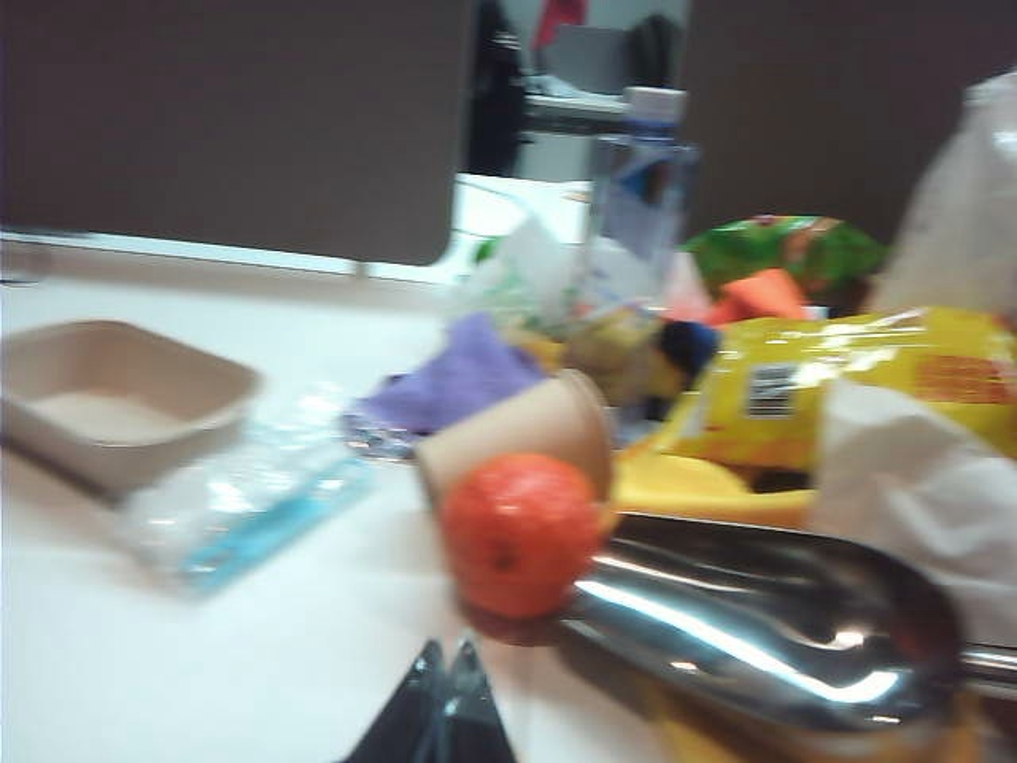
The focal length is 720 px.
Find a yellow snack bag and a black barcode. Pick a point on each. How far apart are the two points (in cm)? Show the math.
Yellow snack bag: pixel (842, 383), depth: about 38.6 cm
Black barcode: pixel (771, 390), depth: about 41.4 cm
Offset across the image: about 2.9 cm
Depth offset = 41.4 - 38.6 = 2.8 cm
Straight-line distance = sqrt(offset across the image^2 + depth offset^2) = sqrt(2.9^2 + 2.8^2) = 4.0 cm
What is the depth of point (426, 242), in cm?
78.2
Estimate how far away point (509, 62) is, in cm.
307.2
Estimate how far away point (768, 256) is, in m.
0.627
